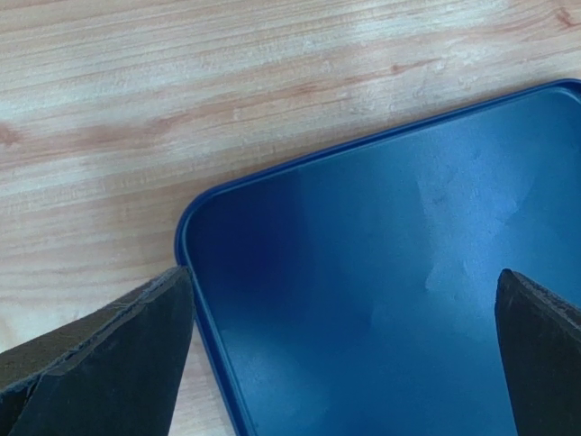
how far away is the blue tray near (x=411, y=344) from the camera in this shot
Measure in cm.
24.6 cm from the camera.
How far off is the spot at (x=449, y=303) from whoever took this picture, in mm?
Around 245 mm.
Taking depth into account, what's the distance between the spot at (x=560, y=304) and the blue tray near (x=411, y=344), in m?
Roughly 0.138 m.
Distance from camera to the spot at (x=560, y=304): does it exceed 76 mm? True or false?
true
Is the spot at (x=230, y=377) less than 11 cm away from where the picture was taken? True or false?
false
